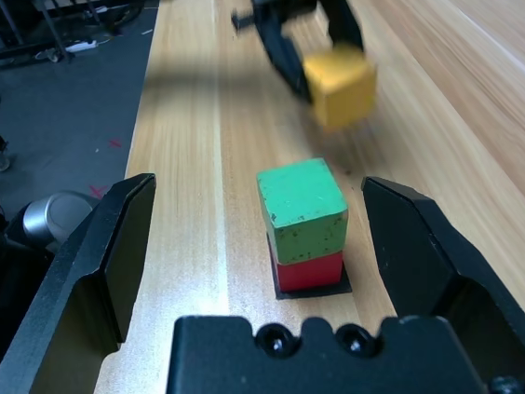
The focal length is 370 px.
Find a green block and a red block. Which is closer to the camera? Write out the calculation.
Green block: at (302, 202), depth ≈ 19.5 cm
Red block: at (313, 273), depth ≈ 22.7 cm
Comparison: 19.5 < 22.7
Answer: green block
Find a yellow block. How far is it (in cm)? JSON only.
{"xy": [340, 73], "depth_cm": 25.0}
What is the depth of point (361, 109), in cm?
26.4
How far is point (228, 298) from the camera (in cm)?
24.7
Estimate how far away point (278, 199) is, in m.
0.20
